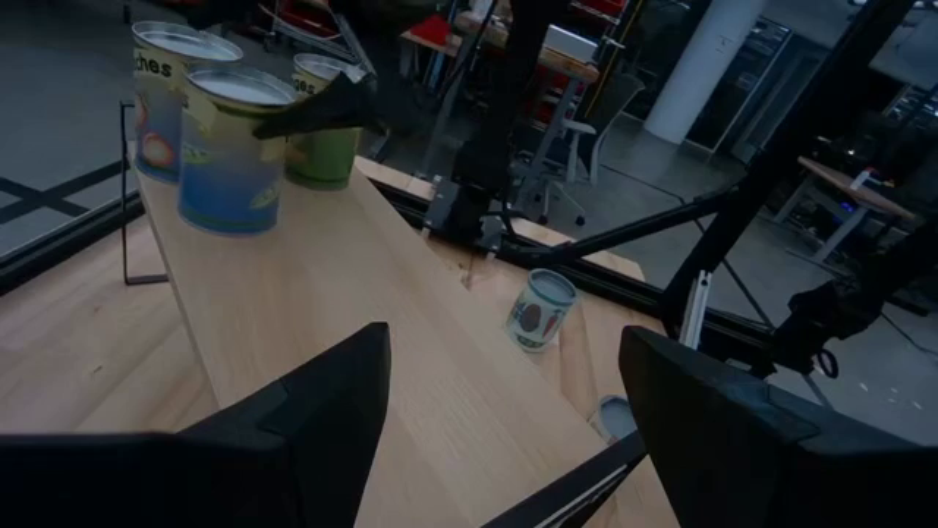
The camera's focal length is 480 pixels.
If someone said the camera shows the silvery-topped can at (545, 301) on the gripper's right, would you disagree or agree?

agree

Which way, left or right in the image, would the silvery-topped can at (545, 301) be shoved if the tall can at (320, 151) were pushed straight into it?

right

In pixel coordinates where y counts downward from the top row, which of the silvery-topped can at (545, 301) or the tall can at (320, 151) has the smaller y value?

the tall can

